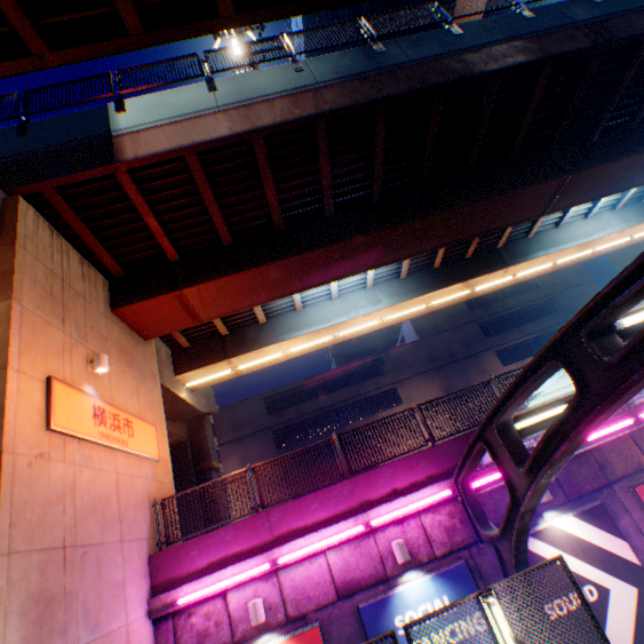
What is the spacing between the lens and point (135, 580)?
318 inches

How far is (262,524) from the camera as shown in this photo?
8.99 m

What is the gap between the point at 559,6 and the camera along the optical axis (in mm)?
11598

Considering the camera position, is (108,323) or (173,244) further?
(173,244)

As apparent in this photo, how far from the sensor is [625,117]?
13562 mm

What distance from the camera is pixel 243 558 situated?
28.5 ft

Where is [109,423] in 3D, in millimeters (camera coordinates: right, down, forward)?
(-5081, 2456, 8982)

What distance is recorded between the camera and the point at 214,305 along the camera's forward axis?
502 inches

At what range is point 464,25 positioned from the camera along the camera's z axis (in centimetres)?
1134

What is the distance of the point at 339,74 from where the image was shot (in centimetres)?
1045

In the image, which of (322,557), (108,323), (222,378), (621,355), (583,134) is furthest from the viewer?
(222,378)

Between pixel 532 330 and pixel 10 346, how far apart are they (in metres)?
36.5

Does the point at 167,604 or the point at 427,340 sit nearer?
the point at 167,604

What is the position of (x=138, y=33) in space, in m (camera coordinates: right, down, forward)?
(-3.48, -5.51, 7.28)

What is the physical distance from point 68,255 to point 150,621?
9.00 m

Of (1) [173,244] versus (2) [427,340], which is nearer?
(1) [173,244]

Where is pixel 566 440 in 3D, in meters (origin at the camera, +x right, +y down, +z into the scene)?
(2.73, 1.32, 3.92)

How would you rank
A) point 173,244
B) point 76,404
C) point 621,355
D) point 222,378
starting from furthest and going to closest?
point 222,378 → point 173,244 → point 76,404 → point 621,355

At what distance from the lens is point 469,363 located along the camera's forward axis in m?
32.1

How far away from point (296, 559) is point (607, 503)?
25.2 feet

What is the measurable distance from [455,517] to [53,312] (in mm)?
10521

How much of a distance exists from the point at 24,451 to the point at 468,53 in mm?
14380

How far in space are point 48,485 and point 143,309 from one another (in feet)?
20.1
